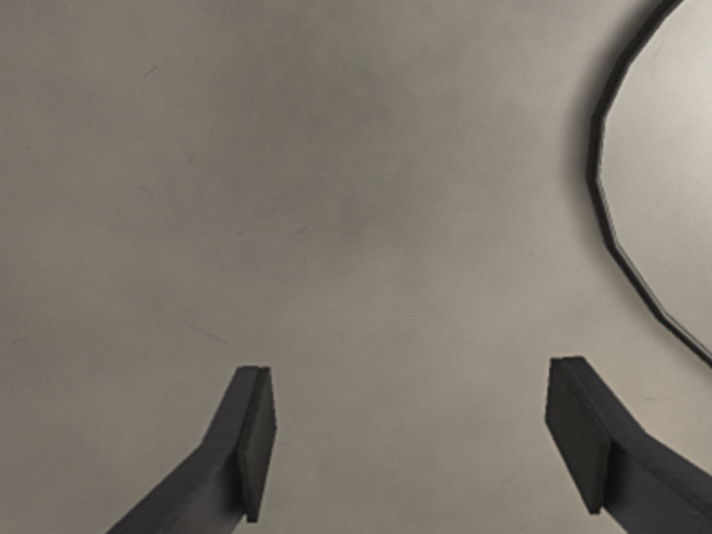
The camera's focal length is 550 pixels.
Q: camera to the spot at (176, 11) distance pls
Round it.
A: 16 cm
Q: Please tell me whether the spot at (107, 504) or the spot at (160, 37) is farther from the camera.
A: The spot at (107, 504)
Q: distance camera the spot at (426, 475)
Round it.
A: 24 cm
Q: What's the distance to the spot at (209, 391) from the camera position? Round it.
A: 22 cm
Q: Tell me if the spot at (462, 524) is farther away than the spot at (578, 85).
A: Yes
